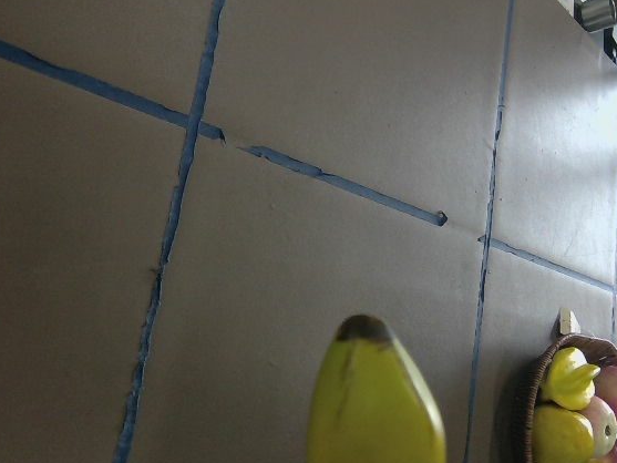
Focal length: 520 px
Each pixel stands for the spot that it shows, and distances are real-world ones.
how far away is point [204, 349] from point [298, 320]
88 mm
Work out how far point [180, 214] is from point [22, 237].
99 mm
camera to point [22, 237] distance pls
306 mm
Compute the depth of point [104, 216] in camera coordinates.
336 mm
